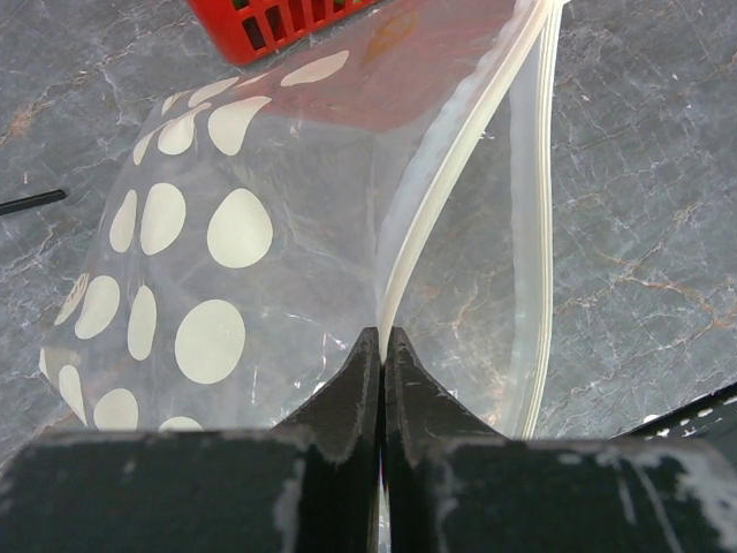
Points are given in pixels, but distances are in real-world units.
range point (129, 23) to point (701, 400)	46.5 cm
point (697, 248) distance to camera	34.0 cm
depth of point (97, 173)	32.6 cm
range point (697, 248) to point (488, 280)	15.4 cm
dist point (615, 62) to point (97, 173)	36.6 cm
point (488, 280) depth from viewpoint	33.0 cm
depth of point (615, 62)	35.2 cm
